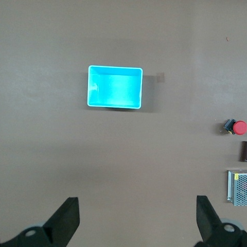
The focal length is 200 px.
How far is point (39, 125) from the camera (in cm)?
60.5
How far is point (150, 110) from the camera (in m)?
0.60
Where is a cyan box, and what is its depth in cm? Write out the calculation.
Position in the image: (114, 86)
Endpoints: (87, 85), (141, 88)
Span in pixels = sqrt((141 - 87)^2 + (88 - 85)^2) = 54 px
True span: about 15.1 cm
Distance from the camera = focal length * true span / span in pixels = 200 * 15.1 / 54 = 55.9 cm
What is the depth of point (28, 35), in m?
0.59
